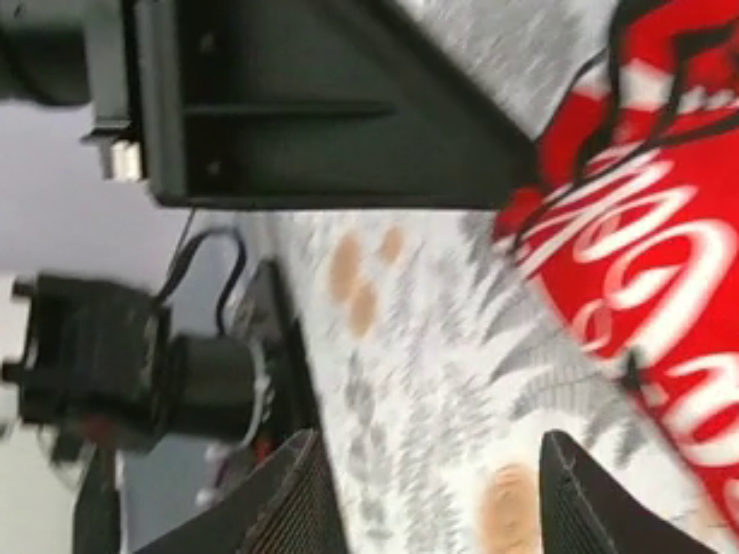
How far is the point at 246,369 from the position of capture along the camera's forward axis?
0.552 meters

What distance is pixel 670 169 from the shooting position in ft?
0.825

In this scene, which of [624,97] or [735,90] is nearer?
[735,90]

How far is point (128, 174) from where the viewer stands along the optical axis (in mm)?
231

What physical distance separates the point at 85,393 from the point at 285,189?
29.0 cm

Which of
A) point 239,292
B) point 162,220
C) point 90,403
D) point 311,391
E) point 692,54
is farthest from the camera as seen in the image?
point 162,220

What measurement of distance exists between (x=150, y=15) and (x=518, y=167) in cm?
9.3

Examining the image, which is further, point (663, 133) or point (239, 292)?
point (239, 292)

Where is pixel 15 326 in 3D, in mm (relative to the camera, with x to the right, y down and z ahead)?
(-179, 26, 492)

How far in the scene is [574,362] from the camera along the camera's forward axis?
1.056 ft

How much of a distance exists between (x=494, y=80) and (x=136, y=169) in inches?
8.63

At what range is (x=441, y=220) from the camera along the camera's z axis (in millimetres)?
432

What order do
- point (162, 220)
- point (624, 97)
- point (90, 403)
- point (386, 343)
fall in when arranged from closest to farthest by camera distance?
point (624, 97) < point (386, 343) < point (90, 403) < point (162, 220)

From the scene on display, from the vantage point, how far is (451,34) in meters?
0.460

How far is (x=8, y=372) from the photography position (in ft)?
1.574

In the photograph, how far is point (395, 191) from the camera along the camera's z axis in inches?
9.18

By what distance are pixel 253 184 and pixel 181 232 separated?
0.651m

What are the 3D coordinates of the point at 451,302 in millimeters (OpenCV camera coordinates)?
(36, 11, 407)

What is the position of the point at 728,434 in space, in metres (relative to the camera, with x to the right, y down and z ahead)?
(0.079, 0.035, 0.201)

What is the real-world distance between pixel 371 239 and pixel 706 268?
0.290 meters

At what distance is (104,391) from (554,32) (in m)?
0.285

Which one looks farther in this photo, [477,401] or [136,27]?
[477,401]

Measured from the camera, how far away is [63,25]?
24.9 centimetres
